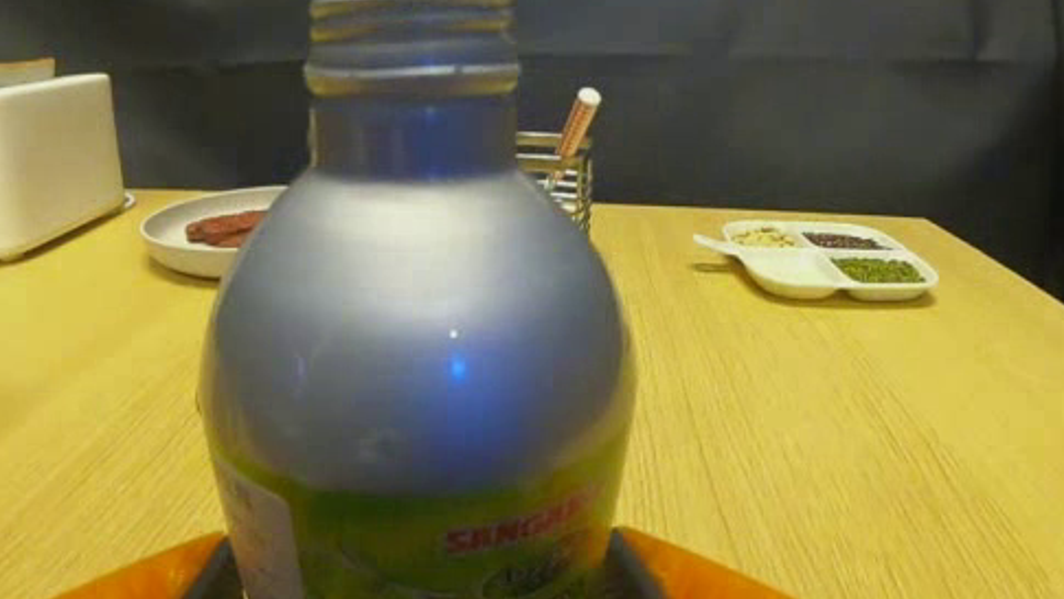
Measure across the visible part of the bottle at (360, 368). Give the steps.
Actual span: about 5.9 cm
Edge pixels: (206, 342), (630, 415)
Span in pixels = sqrt((630 - 206)^2 + (415 - 342)^2) = 430 px
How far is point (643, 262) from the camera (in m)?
0.508
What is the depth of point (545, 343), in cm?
8.8
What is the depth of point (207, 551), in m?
0.130
